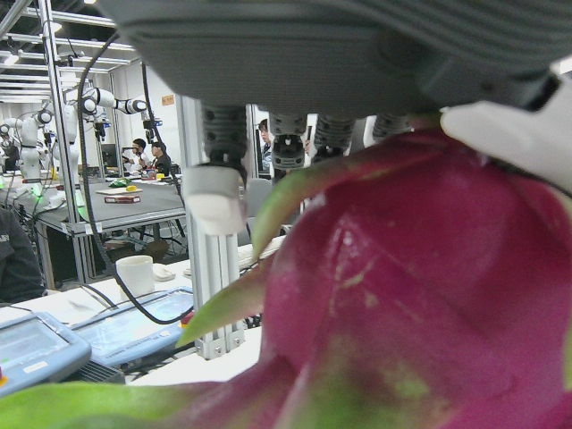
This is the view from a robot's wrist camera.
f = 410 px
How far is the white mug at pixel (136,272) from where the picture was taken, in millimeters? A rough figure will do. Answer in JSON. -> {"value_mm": 992}
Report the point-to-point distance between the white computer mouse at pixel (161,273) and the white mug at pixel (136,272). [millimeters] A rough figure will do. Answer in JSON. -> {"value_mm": 133}
